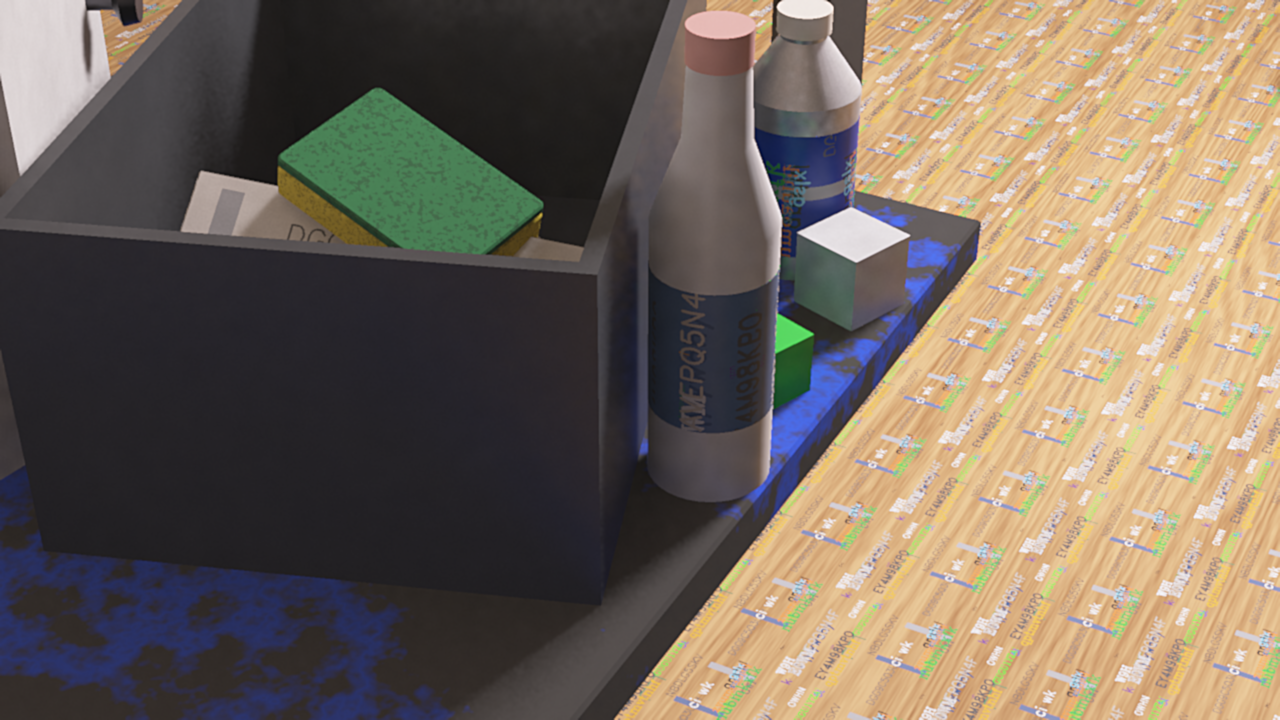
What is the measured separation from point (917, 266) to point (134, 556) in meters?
0.476

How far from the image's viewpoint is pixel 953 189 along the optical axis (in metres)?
2.933

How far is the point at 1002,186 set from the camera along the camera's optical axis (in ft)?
9.652

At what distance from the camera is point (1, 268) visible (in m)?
0.787

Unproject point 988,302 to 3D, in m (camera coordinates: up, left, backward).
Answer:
(0.081, -0.488, -2.648)

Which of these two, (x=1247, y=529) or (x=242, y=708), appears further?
(x=1247, y=529)

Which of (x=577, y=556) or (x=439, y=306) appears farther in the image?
(x=577, y=556)

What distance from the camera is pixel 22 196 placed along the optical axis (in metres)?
0.800

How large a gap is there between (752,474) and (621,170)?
0.171 meters

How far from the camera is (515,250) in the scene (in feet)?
2.925

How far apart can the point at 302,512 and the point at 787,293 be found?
344 millimetres

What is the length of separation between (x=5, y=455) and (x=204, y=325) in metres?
0.188

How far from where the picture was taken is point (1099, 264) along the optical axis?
2738 millimetres

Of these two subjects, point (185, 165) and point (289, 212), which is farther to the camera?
point (185, 165)

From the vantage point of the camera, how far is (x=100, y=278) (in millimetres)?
782

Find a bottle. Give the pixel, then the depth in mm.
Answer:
[713, 280], 836 mm

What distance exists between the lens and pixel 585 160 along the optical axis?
114.0cm

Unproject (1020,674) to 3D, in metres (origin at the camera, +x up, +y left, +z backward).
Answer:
(-0.334, -0.404, -2.006)
